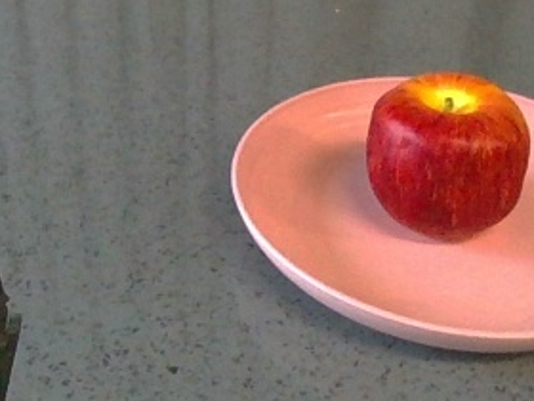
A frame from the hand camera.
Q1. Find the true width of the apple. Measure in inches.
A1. 2.7 inches

